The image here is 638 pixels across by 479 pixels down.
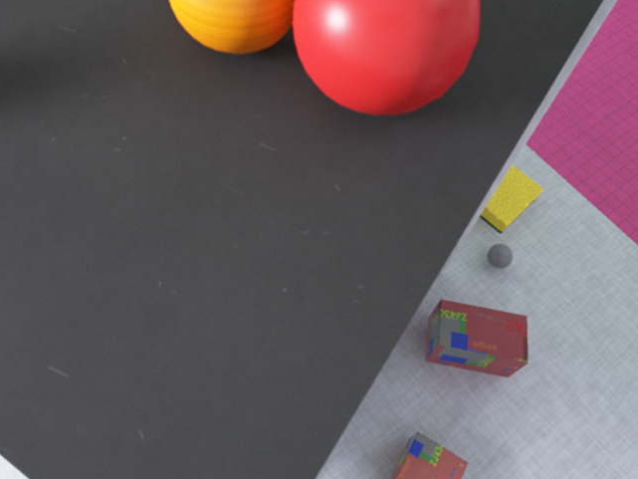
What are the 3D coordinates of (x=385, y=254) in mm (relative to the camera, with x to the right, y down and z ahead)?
(28, 6, 234)

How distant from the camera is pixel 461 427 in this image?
0.763 metres

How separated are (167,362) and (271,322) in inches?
1.60

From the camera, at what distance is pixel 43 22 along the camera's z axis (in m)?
0.282

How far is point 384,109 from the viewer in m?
0.241

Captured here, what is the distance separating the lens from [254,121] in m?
0.262

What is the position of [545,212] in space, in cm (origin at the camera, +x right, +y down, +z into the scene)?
(39.0, -4.6, 94.8)

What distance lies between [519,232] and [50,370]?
2.769 ft

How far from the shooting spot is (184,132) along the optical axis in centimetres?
25.6

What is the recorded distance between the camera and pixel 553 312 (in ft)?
2.816

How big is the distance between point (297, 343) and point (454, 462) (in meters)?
0.560

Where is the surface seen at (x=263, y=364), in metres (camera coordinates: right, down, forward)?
(-0.021, 0.046, 0.207)

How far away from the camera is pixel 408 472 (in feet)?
2.232

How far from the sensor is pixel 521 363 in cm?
74.6

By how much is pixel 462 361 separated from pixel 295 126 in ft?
1.971

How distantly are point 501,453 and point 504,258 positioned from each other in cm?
28.1

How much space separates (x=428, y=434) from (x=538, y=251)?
35.9cm

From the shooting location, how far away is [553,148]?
1893mm
